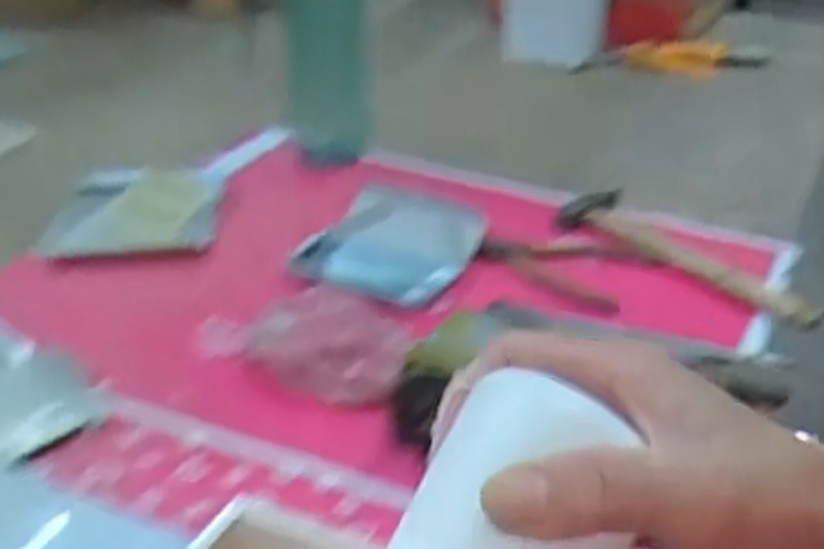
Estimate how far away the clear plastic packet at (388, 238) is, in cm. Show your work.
Edge pixels: (289, 268), (485, 220)
True span ≈ 16.2 cm
Span in pixels = √((485 - 289)² + (268 - 220)²) = 202 px
Focal length ≈ 970 px
Distance from the camera = focal length · true span / span in pixels = 970 · 16.2 / 202 = 77.8 cm
